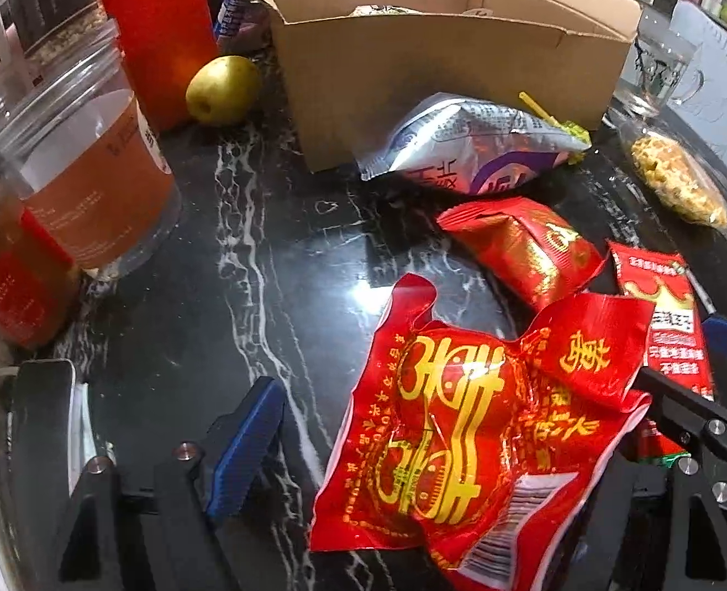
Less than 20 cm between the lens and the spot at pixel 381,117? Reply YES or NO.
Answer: YES
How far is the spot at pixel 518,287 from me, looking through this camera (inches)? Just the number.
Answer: 5
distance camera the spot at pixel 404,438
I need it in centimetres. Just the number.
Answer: 9
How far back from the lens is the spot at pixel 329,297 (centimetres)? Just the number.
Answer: 14
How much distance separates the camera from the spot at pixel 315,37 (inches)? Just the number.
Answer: 4
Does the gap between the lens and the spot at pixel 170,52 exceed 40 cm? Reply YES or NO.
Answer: NO
